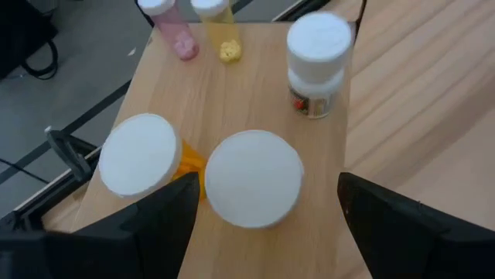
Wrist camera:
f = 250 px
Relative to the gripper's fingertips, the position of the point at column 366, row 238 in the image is lower.
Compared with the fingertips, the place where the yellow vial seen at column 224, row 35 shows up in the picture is higher.
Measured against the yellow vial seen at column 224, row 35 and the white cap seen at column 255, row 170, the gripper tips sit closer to the white cap.
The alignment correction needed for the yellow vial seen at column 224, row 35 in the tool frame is 0.030 m to the left and 0.067 m up.
